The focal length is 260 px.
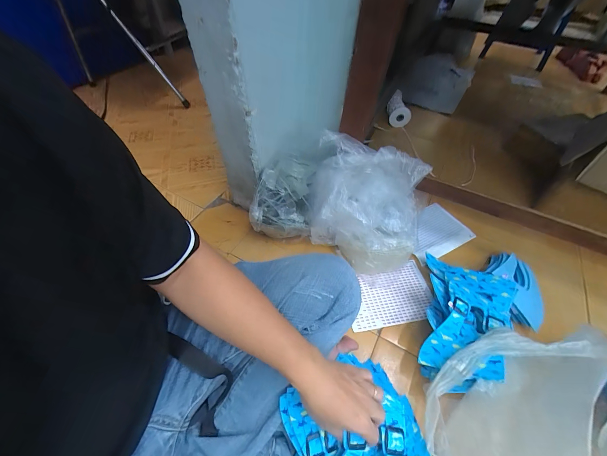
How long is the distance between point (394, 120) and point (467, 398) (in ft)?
3.058

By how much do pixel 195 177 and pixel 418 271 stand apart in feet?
2.433

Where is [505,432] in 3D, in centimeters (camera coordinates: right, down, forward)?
(30.0, 30.5, 38.5)

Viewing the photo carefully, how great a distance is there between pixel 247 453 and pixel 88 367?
24.8cm

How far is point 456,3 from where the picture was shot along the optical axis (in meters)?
1.324

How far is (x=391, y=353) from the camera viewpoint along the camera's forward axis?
1.713 ft

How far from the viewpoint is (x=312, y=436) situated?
36.2 cm

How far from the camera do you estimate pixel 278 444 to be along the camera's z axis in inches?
14.78

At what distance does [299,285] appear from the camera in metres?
0.368

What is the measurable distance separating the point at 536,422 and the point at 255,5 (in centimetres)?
69.4

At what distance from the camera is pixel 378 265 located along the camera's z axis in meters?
0.616

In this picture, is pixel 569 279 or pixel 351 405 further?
pixel 569 279

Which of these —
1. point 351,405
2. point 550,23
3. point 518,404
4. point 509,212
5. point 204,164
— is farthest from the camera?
point 550,23

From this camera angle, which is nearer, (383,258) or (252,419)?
(252,419)

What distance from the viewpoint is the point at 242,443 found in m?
0.355

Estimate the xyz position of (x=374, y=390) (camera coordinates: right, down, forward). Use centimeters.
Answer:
(9.5, 21.8, 34.7)

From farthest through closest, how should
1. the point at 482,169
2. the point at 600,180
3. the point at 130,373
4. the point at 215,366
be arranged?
1. the point at 482,169
2. the point at 600,180
3. the point at 215,366
4. the point at 130,373

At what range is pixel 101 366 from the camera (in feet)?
0.780

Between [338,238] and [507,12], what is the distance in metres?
1.838

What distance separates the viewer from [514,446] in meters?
0.364

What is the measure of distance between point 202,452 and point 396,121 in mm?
1130

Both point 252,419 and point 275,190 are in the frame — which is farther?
point 275,190

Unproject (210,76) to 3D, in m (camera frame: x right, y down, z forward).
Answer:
(-0.169, -0.275, 0.472)
